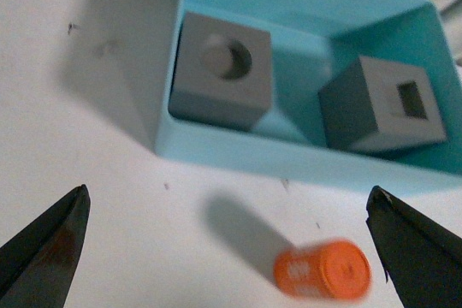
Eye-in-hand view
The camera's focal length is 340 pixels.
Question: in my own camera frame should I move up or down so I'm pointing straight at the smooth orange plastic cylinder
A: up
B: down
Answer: B: down

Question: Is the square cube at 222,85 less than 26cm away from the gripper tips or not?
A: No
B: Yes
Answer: B: Yes

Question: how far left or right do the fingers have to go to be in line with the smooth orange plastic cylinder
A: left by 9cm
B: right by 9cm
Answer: B: right by 9cm

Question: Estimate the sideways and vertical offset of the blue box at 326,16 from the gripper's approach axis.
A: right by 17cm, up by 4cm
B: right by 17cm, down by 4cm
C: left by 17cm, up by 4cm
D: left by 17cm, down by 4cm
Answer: B: right by 17cm, down by 4cm

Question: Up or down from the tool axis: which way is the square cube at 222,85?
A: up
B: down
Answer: B: down

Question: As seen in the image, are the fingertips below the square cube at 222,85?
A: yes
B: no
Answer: A: yes

